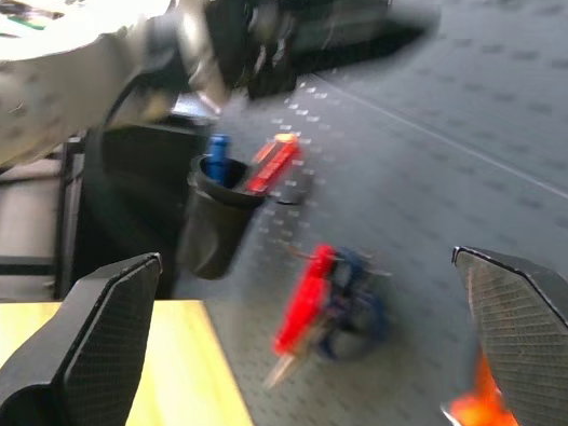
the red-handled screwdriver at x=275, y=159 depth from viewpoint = 44.4 centimetres.
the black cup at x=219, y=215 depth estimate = 41.2 centimetres.
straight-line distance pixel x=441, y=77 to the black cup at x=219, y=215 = 22.6 centimetres.
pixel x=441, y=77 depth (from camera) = 30.1 centimetres.
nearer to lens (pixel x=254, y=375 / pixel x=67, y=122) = Pixel x=67, y=122.
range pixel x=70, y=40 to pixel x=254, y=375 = 40.8 centimetres.
